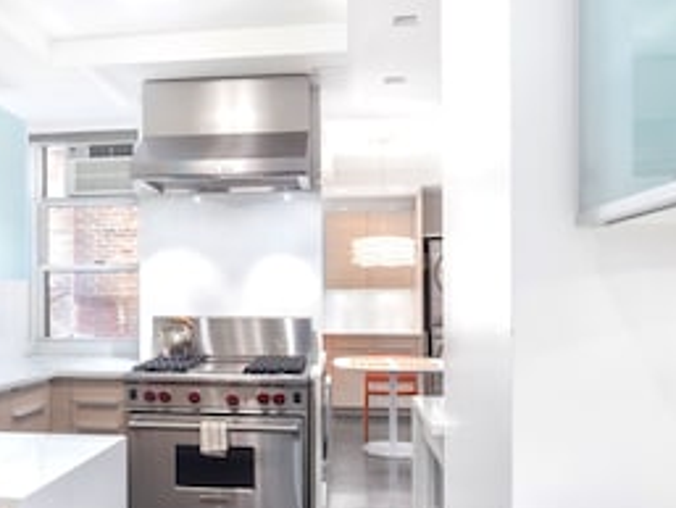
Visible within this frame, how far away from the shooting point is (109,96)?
4.80 m

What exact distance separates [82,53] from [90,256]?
180 centimetres

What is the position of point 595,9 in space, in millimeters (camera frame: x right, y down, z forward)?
(401, -391, 1447)

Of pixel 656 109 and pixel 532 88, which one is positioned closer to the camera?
pixel 656 109

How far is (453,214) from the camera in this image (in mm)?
2253

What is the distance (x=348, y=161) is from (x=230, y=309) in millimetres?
3004

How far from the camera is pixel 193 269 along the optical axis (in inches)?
204

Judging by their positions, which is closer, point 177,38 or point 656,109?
point 656,109

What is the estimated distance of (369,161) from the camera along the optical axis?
307 inches

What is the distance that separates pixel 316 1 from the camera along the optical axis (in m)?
3.88

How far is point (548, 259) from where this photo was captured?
4.95 ft

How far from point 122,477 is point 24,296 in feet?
12.4

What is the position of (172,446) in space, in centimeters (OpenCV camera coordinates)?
(-86, 99, 417)

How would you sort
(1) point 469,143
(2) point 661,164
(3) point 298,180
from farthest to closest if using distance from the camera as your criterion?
(3) point 298,180
(1) point 469,143
(2) point 661,164

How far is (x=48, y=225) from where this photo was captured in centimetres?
558

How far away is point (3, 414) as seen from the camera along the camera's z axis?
3615 millimetres

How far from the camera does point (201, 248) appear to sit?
519 centimetres

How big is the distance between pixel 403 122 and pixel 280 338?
1782 mm

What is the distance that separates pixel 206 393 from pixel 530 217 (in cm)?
297

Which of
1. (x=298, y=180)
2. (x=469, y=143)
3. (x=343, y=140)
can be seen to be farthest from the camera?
(x=343, y=140)

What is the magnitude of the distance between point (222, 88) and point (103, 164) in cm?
147

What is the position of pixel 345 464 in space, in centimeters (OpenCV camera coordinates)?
(3, 161, 639)
